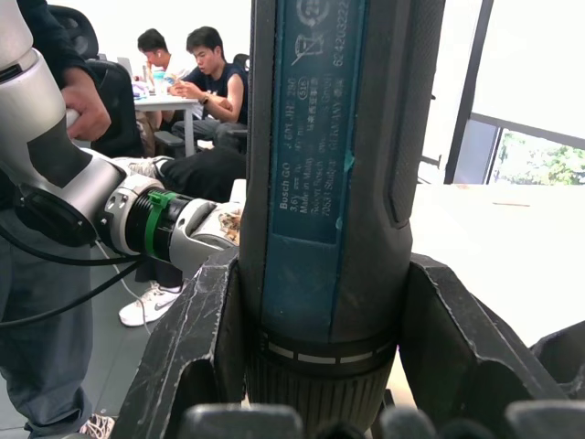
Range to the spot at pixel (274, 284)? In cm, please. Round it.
7 cm.

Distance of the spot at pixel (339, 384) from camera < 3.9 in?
Yes.

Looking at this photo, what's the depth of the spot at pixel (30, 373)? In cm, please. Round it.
76 cm.

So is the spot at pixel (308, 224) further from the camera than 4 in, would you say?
No.

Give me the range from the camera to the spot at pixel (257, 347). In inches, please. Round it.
3 in.

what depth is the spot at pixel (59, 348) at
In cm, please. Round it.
76 cm.

